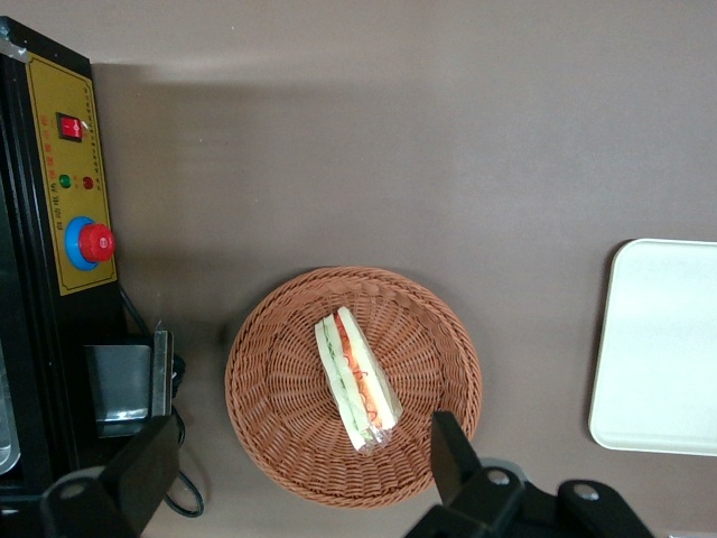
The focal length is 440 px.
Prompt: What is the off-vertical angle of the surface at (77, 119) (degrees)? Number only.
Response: 5

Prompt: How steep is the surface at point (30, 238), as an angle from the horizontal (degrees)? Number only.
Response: 67

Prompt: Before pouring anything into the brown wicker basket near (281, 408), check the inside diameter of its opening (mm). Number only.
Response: 270

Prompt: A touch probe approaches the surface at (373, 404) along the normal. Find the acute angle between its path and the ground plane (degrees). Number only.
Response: 47

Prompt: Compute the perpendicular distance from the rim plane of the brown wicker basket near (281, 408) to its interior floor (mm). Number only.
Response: 46

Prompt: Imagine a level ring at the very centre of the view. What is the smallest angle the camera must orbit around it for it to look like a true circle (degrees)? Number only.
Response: 9

